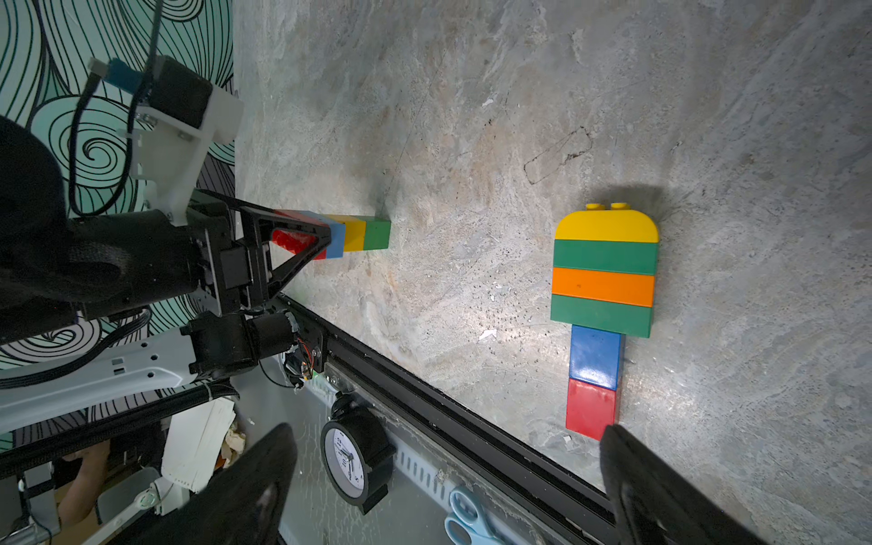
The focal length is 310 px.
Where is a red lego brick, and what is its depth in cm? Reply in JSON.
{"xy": [592, 402], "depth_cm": 22.1}
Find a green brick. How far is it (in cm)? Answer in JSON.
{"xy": [610, 316], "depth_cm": 20.9}
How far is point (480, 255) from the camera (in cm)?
30.1
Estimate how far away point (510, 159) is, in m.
0.274
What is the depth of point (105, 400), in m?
0.336
